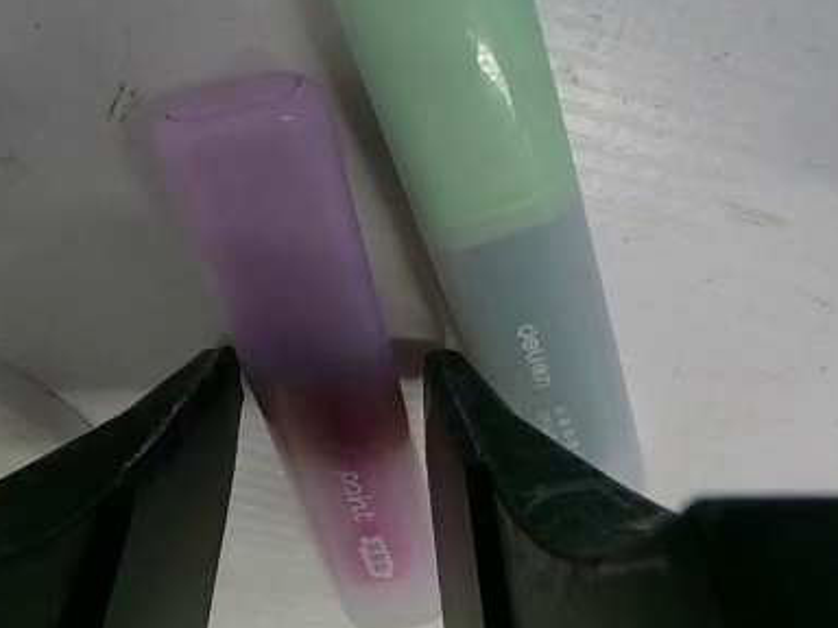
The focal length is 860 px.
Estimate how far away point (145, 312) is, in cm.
14.4
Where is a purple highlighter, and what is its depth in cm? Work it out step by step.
Pixel: (300, 306)
Edges: (244, 374), (384, 331)
Span in pixels = √((384 - 244)² + (374 - 331)²) = 146 px
Physical span ≈ 2.3 cm
Depth = focal length × physical span / span in pixels = 860 × 2.3 / 146 = 13.5 cm
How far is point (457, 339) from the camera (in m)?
0.151
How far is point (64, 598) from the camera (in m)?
0.069
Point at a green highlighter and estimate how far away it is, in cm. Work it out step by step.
Pixel: (474, 153)
Edges: (416, 221), (577, 181)
Span in pixels = √((577 - 416)² + (221 - 181)²) = 166 px
Physical span ≈ 2.4 cm
Depth = focal length × physical span / span in pixels = 860 × 2.4 / 166 = 12.4 cm
